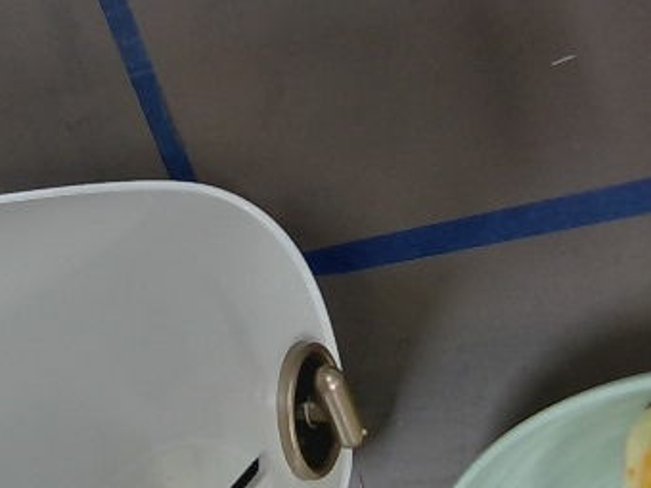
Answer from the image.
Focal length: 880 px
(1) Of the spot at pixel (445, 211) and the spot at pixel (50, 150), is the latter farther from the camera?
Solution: yep
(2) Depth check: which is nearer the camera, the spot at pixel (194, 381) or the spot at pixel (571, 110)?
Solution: spot at pixel (194, 381)
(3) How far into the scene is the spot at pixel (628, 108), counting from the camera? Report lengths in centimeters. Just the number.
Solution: 24.7
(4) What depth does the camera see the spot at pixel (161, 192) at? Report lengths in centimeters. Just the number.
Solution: 27.9
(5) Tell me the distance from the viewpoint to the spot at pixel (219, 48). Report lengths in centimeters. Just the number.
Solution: 28.0
